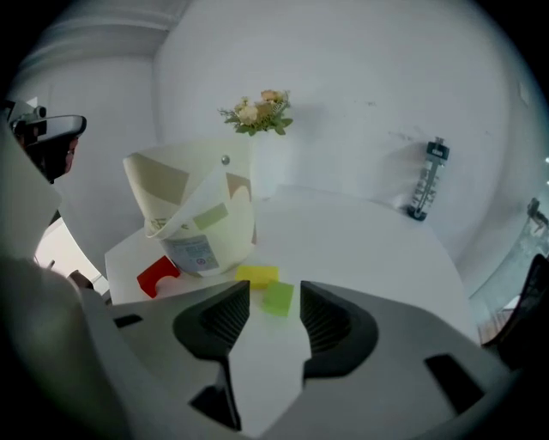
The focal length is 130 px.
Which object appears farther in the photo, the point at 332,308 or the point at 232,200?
the point at 232,200

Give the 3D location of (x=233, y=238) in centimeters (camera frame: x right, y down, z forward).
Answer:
(-5.6, 2.7, 17.2)

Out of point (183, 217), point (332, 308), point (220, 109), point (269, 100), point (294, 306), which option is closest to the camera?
point (332, 308)

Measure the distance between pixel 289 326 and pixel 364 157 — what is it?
1.527 ft

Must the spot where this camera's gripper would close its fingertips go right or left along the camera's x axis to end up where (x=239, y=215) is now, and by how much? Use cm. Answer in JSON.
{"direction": "left", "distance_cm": 4.0}

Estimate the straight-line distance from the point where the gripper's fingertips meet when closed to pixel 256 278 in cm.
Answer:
6.9

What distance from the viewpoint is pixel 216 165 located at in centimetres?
11.6

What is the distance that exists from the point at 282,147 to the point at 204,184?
420 millimetres

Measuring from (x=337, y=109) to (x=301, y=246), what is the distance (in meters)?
0.416

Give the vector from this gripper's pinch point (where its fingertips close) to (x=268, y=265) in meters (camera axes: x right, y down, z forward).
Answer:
(-0.002, 0.021, 0.089)

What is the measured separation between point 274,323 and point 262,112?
419mm

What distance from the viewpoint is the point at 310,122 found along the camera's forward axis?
0.360 m

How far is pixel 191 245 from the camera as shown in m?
0.140

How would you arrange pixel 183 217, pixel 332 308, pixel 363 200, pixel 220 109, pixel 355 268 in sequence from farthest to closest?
1. pixel 220 109
2. pixel 363 200
3. pixel 355 268
4. pixel 183 217
5. pixel 332 308

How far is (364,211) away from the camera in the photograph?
323 millimetres

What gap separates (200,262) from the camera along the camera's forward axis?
0.515ft

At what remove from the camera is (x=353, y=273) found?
0.566 ft

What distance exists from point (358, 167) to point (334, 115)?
181 mm

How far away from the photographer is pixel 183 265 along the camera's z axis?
159mm

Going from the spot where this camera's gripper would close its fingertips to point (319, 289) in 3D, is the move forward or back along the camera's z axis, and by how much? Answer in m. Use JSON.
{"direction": "back", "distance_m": 0.026}

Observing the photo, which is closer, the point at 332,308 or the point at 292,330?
the point at 332,308

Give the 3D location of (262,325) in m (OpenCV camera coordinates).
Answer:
(-0.013, 0.122, 0.123)

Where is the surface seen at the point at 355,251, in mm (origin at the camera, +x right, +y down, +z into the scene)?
(148, 60, 210)

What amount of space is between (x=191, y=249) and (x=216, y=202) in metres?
0.070

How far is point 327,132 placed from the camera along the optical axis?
0.355m

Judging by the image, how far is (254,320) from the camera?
128mm

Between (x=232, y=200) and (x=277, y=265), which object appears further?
(x=277, y=265)
